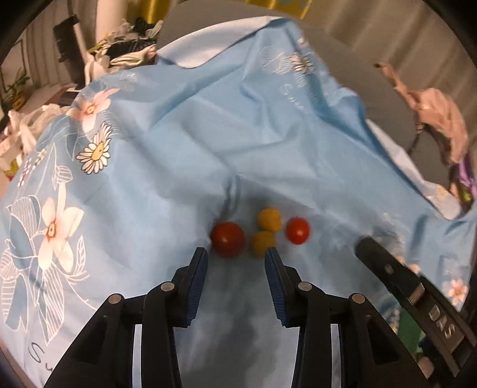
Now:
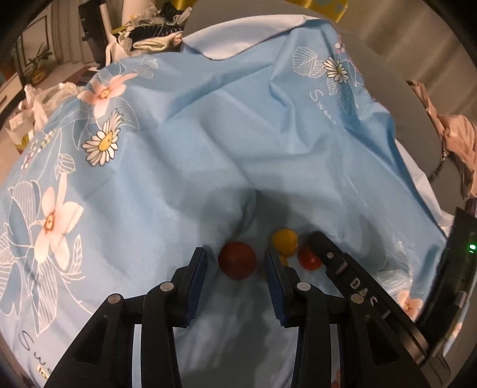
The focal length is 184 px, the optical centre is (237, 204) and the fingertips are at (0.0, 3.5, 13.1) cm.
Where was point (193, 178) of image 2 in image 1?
[181, 173]
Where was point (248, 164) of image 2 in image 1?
[228, 156]
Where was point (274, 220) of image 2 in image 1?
[258, 201]
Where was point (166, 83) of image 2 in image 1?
[146, 94]
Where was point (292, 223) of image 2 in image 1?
[275, 203]
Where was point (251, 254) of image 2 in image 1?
[240, 232]
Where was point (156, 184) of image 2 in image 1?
[148, 183]
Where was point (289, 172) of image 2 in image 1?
[266, 160]
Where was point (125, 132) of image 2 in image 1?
[116, 140]
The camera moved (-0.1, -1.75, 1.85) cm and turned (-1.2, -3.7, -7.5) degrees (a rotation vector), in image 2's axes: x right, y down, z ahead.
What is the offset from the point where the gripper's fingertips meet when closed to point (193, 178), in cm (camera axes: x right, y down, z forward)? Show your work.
Same point in image 1: (181, 173)
Lens distortion: small
With the camera's turn undone = (181, 173) rotated by (1.2, 3.7, 7.5) degrees = (198, 163)
Parallax in y = 163 − 178 = -15 px
Pixels from centre = 163 − 204 = -41 px
Depth = (focal length × move down − pixels from centre × move ahead) ÷ parallax = (184 × (-1.75) − (-41) × 1.85) ÷ (-15) = (-322 − (-75.85)) ÷ (-15) = -246.15 ÷ (-15) = 16.4 cm
Right of the camera = (x − centre x) × depth ÷ focal length = (193 − 237) × 16.4 ÷ 184 = -3.9 cm
Down from the camera = (y − centre y) × depth ÷ focal length = (178 − 204) × 16.4 ÷ 184 = -2.3 cm
From the fingertips = (right, down, depth) − fingertips = (-3.9, -2.3, 16.4) − (0.0, 3.5, 13.1) = (-3.9, -5.8, 3.3) cm
Would the fingertips close on that exact spot? no
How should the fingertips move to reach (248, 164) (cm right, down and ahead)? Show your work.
Same point in image 1: (228, 156)
Lens distortion: small
With the camera's turn undone = (228, 156) rotated by (1.2, 3.7, 7.5) degrees = (246, 152)
Parallax in y = 152 − 164 = -12 px
Pixels from centre = 152 − 204 = -52 px
Depth = (focal length × move down − pixels from centre × move ahead) ÷ parallax = (184 × (-1.75) − (-52) × 1.85) ÷ (-12) = (-322 − (-96.2)) ÷ (-12) = -225.8 ÷ (-12) = 18.8 cm
Right of the camera = (x − centre x) × depth ÷ focal length = (248 − 237) × 18.8 ÷ 184 = 1.1 cm
Down from the camera = (y − centre y) × depth ÷ focal length = (164 − 204) × 18.8 ÷ 184 = -4.1 cm
From the fingertips = (right, down, depth) − fingertips = (1.1, -4.1, 18.8) − (0.0, 3.5, 13.1) = (1.1, -7.6, 5.7) cm
Would the fingertips close on that exact spot? no
